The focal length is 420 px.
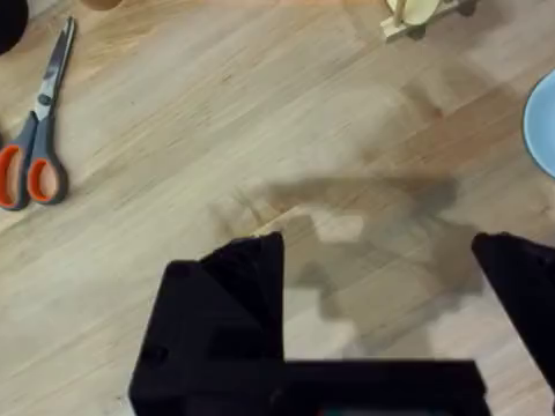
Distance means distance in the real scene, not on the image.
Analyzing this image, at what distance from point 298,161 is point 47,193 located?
26.2 cm

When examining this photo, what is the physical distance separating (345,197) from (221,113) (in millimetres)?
149

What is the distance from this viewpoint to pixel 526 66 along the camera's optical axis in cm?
38.6

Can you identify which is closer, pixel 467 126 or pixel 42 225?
pixel 467 126

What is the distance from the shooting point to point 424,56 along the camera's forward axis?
399 millimetres

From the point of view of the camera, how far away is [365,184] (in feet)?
1.31

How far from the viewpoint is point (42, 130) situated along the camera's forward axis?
1.439 feet

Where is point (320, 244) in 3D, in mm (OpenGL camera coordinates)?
(42, -35, -404)

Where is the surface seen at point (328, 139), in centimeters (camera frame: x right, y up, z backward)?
(5.0, 6.7, -40.8)

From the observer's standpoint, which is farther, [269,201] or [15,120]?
[15,120]

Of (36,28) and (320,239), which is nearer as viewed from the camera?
(320,239)

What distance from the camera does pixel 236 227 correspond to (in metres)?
0.42

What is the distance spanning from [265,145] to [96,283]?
223 mm

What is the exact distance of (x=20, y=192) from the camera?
43.7cm

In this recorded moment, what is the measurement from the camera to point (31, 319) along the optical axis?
44.0cm

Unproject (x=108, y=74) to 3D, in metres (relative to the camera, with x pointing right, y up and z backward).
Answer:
(-0.176, 0.139, -0.443)

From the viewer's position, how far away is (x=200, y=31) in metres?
0.43

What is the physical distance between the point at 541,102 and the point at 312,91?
0.21 metres

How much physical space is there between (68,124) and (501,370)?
488mm

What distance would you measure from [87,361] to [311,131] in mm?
324

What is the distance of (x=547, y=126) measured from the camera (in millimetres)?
375
